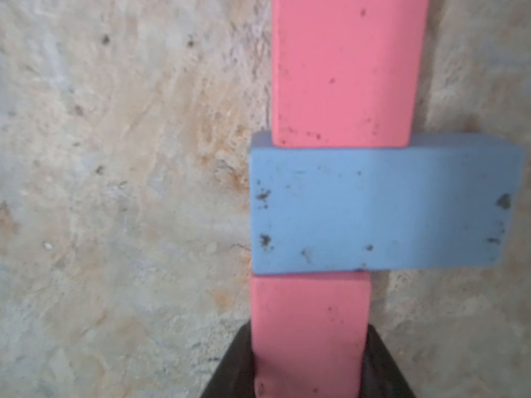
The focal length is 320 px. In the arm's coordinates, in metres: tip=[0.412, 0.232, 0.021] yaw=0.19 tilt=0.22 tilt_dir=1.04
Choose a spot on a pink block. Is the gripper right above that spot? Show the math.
Pink block: pixel (308, 323)
Where the gripper would land: (304, 337)
Gap right in the picture ≈ -0.001 m
Gap up in the picture ≈ 0.017 m
Picture right, in the arm's axes = (cos(yaw), sin(yaw)) = (cos(0.19), sin(0.19)) = (0.982, 0.189)
Picture up, in the arm's axes = (-sin(yaw), cos(yaw)) = (-0.189, 0.982)
Move = gap right × picture right + gap up × picture up = -0.001 × (0.982, 0.189) + 0.017 × (-0.189, 0.982) = (-0.004, 0.017) m
Target = tip + move = (0.412, 0.232) + (-0.004, 0.017) = (0.408, 0.249) m
Distance to move = √((-0.004)² + 0.017²) = 0.017 m
Lined up (within 0.02 m)? 0.017 < 0.02, so yes
